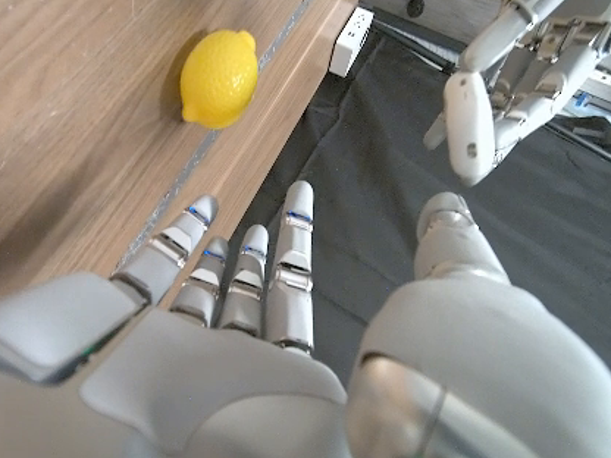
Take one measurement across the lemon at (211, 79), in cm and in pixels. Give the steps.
Real size ≈ 6.0 cm
Edges: (181, 79), (256, 79)
Size in the image = 256 − 181 = 75 px
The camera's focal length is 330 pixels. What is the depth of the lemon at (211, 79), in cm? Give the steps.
Depth = focal length × real size ÷ size in the image = 330 × 6.0 ÷ 75 = 26.4 cm
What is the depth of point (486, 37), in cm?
17.9
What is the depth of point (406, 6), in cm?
173.4
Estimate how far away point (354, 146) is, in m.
0.769
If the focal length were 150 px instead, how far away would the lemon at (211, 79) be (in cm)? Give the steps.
Depth = focal length × real size ÷ size in the image = 150 × 6.0 ÷ 75 = 12.0 cm
